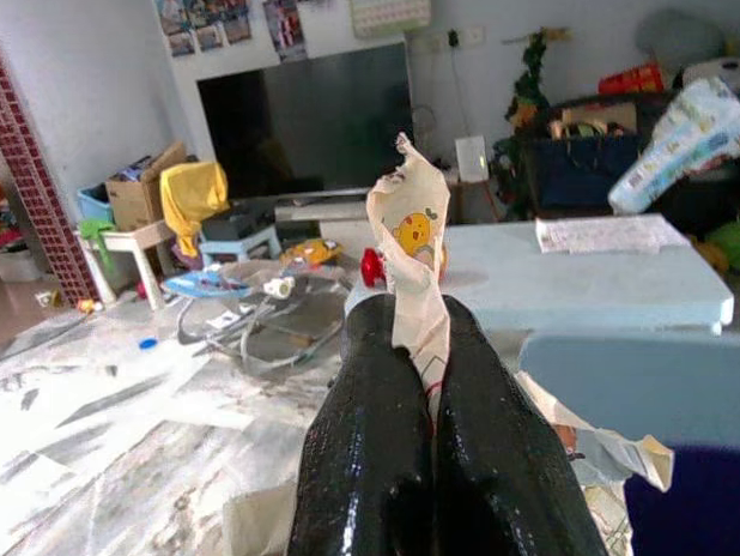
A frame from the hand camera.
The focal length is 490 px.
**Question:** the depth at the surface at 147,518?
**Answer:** about 1152mm

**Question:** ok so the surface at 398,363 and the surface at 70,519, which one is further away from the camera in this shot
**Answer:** the surface at 70,519

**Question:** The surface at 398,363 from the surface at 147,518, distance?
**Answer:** about 1331mm

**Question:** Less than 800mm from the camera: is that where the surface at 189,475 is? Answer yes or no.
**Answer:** no

